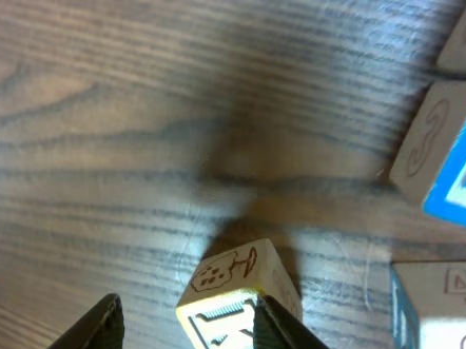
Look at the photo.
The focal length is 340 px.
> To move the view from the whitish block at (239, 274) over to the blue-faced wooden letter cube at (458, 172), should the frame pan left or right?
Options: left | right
right
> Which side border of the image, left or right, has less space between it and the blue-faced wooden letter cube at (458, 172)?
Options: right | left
right
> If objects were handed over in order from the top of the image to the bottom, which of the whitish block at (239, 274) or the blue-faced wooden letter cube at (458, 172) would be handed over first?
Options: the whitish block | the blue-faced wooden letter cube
the blue-faced wooden letter cube
